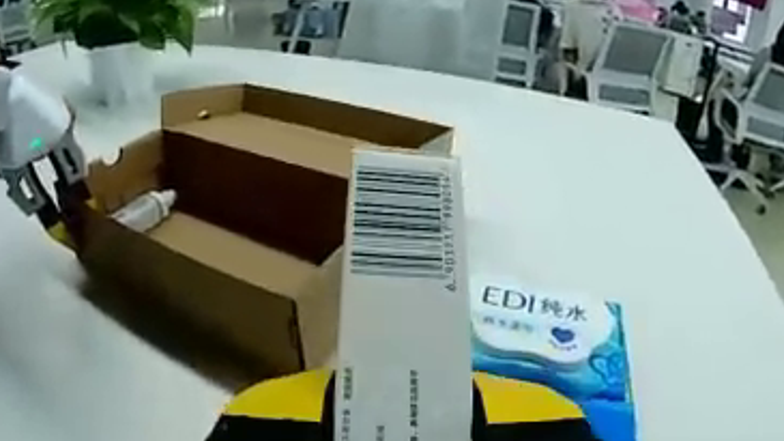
Prompt: Could a parallel gripper set to 0.9 cm close around the barcode near <400, 233>? True or false?
Response: false

Prompt: Looking at this photo, what's the depth of the potted plant near <123, 7>?
Response: 72.8 cm

Prompt: Which is the closer of the two, the white carton near <404, 388> or the blue tissue pack near <557, 340>?
Response: the white carton

Prompt: At what distance from the camera does the barcode near <400, 233> appear?
Response: 9.9 cm

